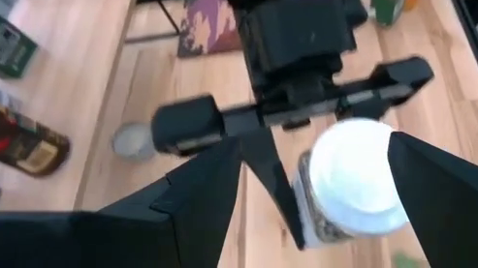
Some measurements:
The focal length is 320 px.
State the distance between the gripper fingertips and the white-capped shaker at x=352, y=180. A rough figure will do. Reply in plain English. The white-capped shaker at x=352, y=180 sits 0.02 metres from the gripper's fingertips.
